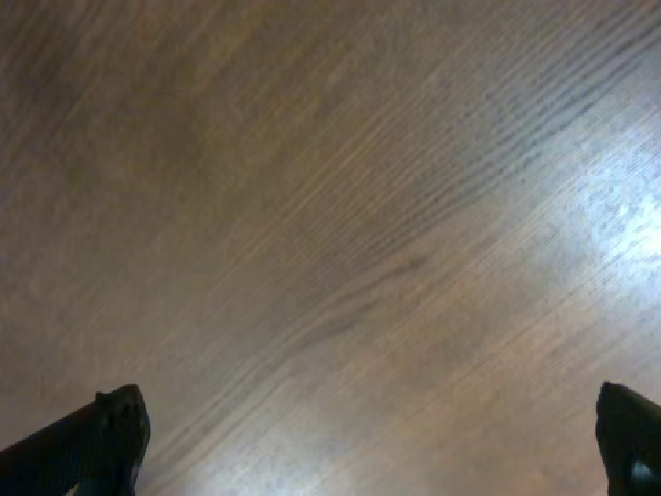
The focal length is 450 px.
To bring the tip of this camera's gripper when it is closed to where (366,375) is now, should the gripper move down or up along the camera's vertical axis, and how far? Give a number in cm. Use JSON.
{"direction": "down", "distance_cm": 4.1}

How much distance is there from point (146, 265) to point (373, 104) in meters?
0.141

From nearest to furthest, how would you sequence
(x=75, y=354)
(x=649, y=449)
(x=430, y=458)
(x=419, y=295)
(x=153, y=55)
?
(x=649, y=449) < (x=153, y=55) < (x=419, y=295) < (x=75, y=354) < (x=430, y=458)

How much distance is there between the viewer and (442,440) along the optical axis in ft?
0.926

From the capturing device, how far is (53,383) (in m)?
0.270

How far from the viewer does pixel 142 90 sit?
0.671ft

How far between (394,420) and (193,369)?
0.411 feet

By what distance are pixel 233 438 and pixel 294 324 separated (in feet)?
0.308

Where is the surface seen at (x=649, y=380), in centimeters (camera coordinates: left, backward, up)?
(-19.9, -26.3, -8.3)

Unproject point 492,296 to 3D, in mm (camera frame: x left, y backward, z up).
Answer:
(-90, -241, -27)

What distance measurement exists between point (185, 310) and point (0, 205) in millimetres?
101

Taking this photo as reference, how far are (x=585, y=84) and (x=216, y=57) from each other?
168mm

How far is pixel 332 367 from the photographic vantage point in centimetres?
26.1

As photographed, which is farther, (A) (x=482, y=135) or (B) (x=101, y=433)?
(A) (x=482, y=135)

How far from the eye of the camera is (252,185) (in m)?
0.220

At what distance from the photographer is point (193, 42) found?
0.196m

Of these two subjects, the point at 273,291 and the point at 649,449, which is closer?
the point at 649,449

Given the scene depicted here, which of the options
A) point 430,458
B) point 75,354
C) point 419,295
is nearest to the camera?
point 419,295

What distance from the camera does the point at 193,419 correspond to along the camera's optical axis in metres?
0.278

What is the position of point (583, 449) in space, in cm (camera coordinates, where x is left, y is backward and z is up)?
(-16.9, -28.5, -13.5)

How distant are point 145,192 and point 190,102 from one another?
0.050 m

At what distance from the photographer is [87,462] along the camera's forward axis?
82mm

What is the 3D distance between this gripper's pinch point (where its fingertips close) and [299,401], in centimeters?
18.8

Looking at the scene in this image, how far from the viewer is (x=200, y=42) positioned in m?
0.196

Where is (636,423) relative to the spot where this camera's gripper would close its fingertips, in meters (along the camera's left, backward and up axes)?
(-0.047, 0.021, 0.004)

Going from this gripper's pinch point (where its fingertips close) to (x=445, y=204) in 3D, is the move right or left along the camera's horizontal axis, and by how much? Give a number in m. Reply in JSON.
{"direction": "right", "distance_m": 0.051}

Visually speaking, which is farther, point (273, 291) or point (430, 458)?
point (430, 458)
